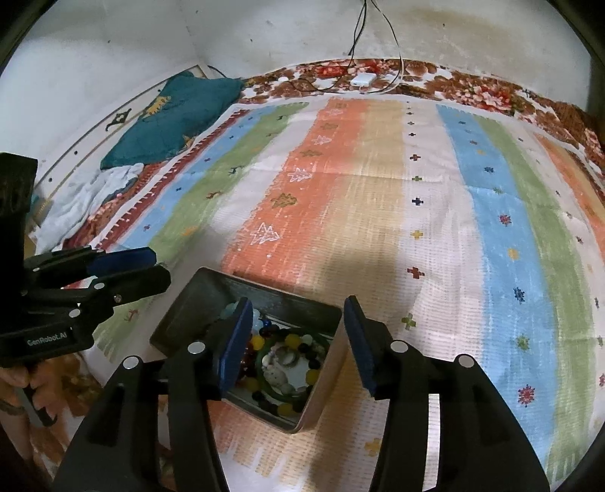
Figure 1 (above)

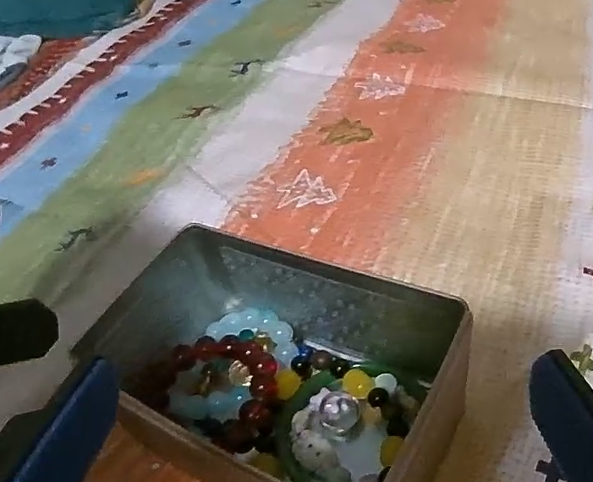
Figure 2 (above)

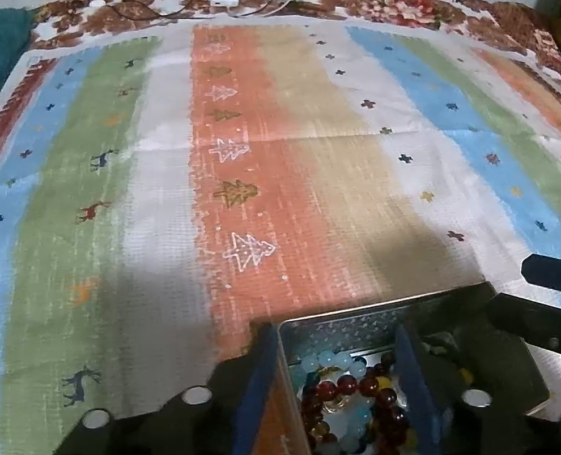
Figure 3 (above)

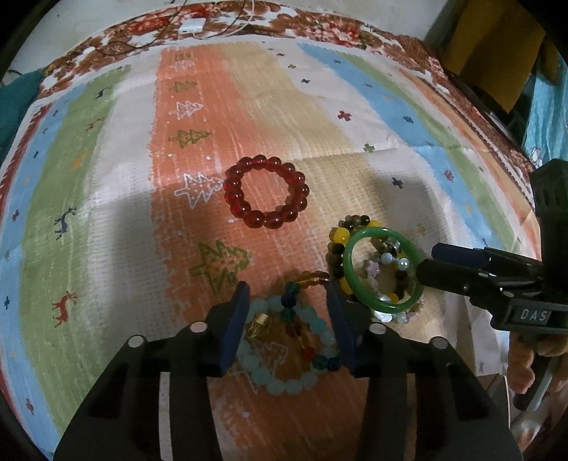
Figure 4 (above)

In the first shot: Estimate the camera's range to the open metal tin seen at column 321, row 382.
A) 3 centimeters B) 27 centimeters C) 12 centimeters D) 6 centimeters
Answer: C
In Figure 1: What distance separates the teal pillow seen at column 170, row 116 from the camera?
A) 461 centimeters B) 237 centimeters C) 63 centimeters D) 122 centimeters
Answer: C
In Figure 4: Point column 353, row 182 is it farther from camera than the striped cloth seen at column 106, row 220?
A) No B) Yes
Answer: B
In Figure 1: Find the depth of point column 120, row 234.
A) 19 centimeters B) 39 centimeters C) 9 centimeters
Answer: B
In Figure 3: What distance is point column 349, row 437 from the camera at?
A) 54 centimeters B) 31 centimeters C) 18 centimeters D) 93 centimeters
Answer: C
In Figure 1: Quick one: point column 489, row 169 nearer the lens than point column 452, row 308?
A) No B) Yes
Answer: A
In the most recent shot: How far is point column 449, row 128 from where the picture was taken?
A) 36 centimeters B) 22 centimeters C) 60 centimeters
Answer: A
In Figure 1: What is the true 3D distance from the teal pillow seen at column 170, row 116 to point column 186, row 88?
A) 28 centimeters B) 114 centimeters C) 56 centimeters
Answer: A
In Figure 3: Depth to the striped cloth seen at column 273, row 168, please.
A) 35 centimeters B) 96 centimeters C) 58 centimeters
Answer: A
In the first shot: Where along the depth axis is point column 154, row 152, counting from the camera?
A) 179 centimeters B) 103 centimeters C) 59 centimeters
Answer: C
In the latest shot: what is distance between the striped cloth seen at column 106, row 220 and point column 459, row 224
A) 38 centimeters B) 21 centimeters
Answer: A
